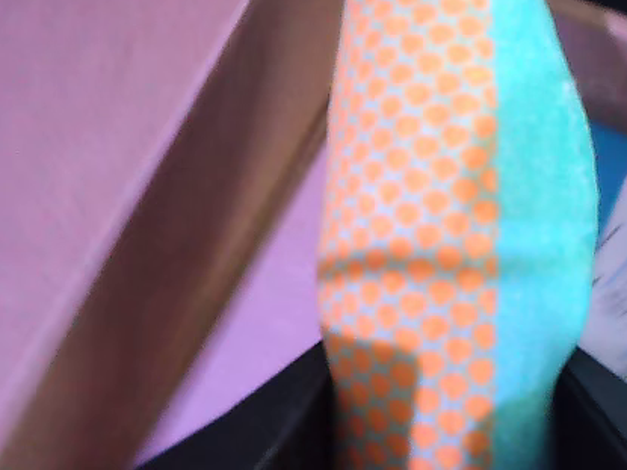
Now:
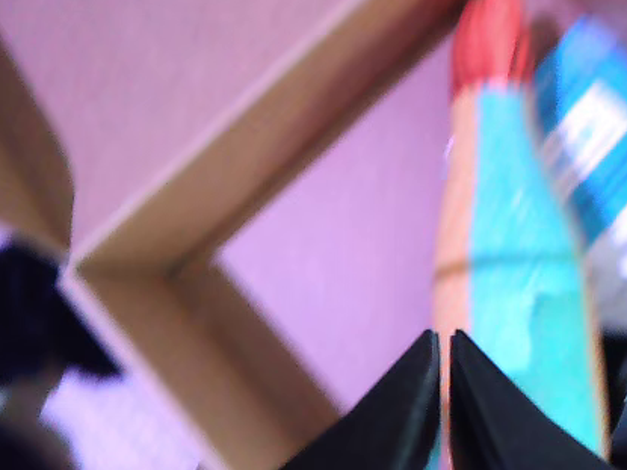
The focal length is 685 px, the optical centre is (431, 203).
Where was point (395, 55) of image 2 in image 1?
[267, 187]
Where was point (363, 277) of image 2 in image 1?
hidden
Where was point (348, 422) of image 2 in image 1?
on the gripper
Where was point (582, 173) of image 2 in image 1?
hidden
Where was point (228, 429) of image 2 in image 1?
out of view
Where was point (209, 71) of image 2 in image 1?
[24, 296]
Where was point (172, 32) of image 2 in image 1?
out of view
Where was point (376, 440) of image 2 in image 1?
on the gripper
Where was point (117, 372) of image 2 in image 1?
out of view
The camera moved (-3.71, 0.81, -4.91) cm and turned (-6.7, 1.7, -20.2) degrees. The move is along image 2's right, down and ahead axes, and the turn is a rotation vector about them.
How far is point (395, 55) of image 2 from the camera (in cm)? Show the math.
Same point in image 1: (267, 187)
Lens distortion: small
With the camera's turn undone = (267, 187) rotated by (6.7, -1.7, 20.2) degrees = (273, 47)
Shift in x = 273 - 395 = -122 px
Pixels from centre = 273 - 431 = -158 px
Depth = (focal length · move right - pixels from centre · move ahead) / shift = (685 · (-3.71) - (-158) · (-4.91)) / (-122) = (-2541.35 - 775.78) / (-122) = -3317.13 / (-122) = 27.2 cm
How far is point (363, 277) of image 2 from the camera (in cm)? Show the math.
Same point in image 1: hidden, so can't triangulate
Depth ≈ 27.4 cm
